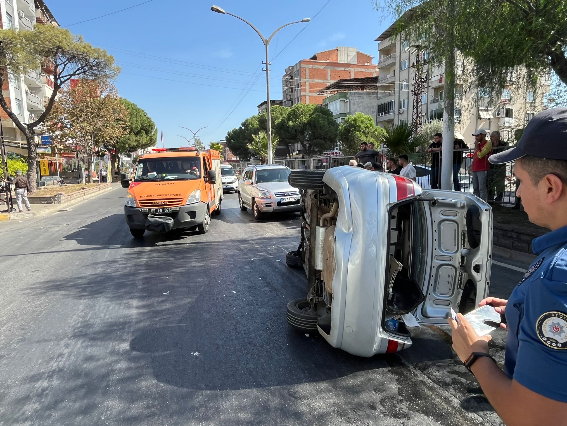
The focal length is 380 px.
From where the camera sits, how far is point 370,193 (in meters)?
2.74

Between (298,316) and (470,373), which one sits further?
(298,316)

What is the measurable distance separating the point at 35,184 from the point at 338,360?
22.4 metres

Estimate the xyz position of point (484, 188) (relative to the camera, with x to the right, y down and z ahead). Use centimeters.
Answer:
(474, -58, 889)

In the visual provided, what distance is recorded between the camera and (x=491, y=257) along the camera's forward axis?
327 centimetres

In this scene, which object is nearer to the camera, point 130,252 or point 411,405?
point 411,405

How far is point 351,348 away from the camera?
287cm

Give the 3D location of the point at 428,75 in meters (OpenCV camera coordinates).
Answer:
(3.09, -2.94, 8.08)

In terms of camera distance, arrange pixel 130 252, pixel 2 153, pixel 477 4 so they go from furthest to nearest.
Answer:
1. pixel 2 153
2. pixel 130 252
3. pixel 477 4

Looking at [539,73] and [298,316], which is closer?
[298,316]

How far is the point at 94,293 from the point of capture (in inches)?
205

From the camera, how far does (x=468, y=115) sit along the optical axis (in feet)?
28.8

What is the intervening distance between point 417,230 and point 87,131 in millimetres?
35244

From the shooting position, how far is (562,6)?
5.23 metres

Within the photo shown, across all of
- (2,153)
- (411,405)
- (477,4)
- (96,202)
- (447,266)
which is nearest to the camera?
(411,405)

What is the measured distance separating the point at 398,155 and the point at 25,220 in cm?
1290

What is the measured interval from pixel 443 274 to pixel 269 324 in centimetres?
182

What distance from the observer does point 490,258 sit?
10.8ft

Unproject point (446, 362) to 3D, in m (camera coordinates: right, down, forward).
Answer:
(1.37, 1.25, 3.18)

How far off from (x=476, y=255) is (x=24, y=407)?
3.74 m

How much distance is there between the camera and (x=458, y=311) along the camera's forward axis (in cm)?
344

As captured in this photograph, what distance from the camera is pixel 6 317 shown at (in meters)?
4.45

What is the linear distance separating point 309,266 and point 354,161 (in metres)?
5.98
